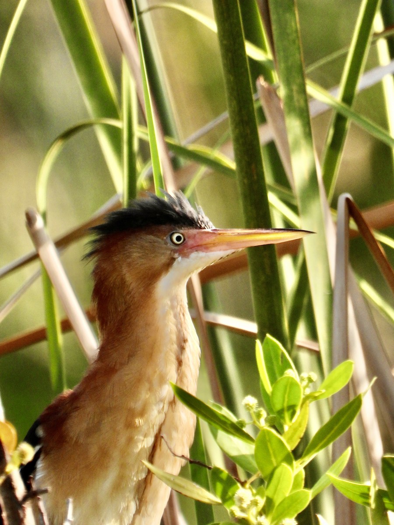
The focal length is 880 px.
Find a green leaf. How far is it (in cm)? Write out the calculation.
Location: (210, 414)
Edges: (170, 383), (252, 442)
Span in pixels = sqrt((252 - 170)^2 + (442 - 383)^2) = 101 px
True span ≈ 3.8 cm
Depth = focal length * true span / span in pixels = 880 * 3.8 / 101 = 33.1 cm
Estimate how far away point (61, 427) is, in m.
0.46
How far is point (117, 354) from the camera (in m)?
0.45
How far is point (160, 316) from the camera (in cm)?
45.7
